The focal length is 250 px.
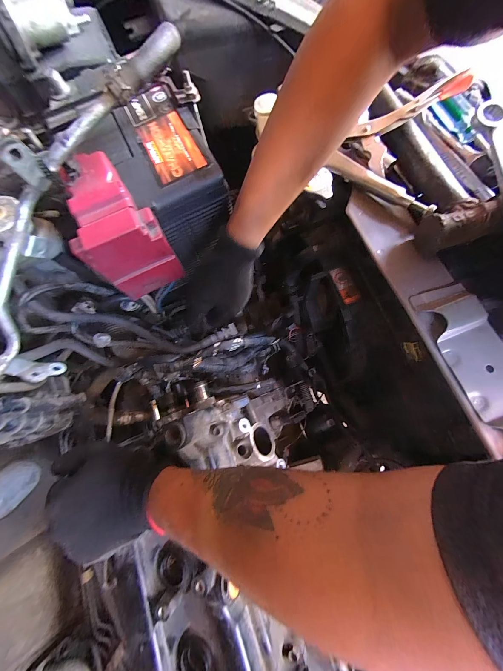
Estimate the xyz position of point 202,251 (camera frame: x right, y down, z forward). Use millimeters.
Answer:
(-71, -121, 355)

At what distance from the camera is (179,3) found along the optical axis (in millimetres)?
370

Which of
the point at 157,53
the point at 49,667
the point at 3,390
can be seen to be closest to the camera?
the point at 157,53

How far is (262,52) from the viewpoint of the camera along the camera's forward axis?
0.408 m

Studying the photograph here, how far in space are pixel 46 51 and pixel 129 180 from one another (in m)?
0.251

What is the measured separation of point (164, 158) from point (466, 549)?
38.6 cm

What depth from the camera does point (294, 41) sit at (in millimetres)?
395

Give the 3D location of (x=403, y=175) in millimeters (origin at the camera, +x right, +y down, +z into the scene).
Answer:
(194, -204, 314)

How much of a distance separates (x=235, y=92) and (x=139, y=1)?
178 millimetres

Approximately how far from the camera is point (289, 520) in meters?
0.148

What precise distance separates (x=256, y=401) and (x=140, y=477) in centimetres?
24.2

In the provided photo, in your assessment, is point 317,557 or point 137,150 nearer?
point 317,557

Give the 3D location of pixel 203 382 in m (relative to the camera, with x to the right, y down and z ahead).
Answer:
(-0.081, 0.079, 0.415)

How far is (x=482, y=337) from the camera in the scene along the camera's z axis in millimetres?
259

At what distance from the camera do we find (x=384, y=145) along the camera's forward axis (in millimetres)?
308

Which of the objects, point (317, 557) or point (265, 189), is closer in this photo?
point (317, 557)

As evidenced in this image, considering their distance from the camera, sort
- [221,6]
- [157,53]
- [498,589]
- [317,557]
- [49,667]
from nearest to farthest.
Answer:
[498,589] → [317,557] → [157,53] → [49,667] → [221,6]

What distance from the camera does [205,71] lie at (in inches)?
16.50

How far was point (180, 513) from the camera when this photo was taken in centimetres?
20.8

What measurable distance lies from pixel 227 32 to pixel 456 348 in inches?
22.53

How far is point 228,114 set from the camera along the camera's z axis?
0.483m

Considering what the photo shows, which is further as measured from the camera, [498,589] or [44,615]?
[44,615]

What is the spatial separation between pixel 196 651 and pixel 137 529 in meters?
0.138
